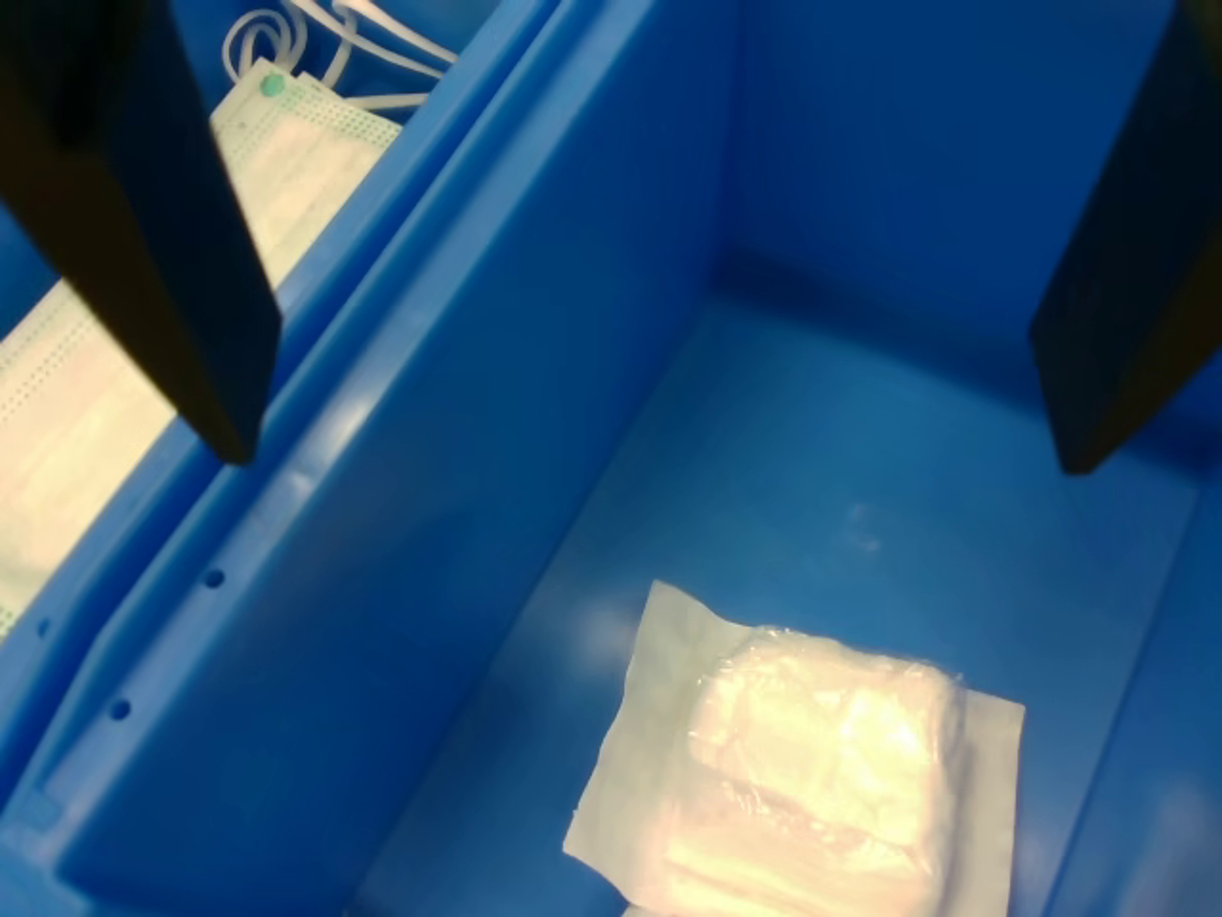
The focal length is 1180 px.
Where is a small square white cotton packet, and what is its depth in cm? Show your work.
Location: (787, 774)
Opposite edges: (606, 737), (1010, 860)
Apparent size = √((1010 − 606)² + (860 − 737)²) = 422 px
Actual size ≈ 8.7 cm
Depth = focal length × actual size / apparent size = 1180 × 8.7 / 422 = 24.3 cm
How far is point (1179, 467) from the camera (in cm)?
28.1
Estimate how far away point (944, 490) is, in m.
0.28
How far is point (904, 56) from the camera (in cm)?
23.5
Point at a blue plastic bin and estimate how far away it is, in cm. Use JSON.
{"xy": [690, 329], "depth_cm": 31.0}
